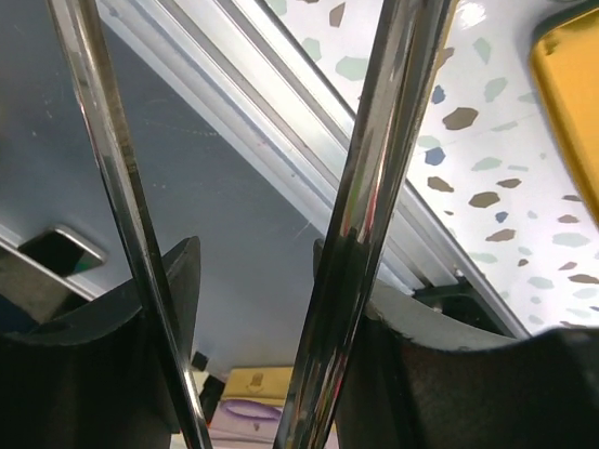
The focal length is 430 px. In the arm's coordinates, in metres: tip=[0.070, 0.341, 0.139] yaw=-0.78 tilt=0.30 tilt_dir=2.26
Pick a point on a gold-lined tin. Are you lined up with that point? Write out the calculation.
Gold-lined tin: at (563, 60)
Spot straight below the gripper: (329, 56)
Offset right in the image ≈ 0.109 m
Offset up in the image ≈ 0.019 m
Image right, in the arm's axes = (cos(yaw), sin(yaw)) = (cos(-0.78), sin(-0.78)) = (0.711, -0.703)
Image up, in the arm's axes = (-sin(yaw), cos(yaw)) = (0.703, 0.711)
Move = offset right * image right + offset up * image up = 0.109 * (0.711, -0.703) + 0.019 * (0.703, 0.711) = (0.091, -0.063) m
Goal = tip + move = (0.070, 0.341) + (0.091, -0.063) = (0.161, 0.278) m
Length of the move = sqrt(0.091^2 + (-0.063)^2) = 0.111 m
Lined up (within 0.02 m)? 0.111 >= 0.02, so no
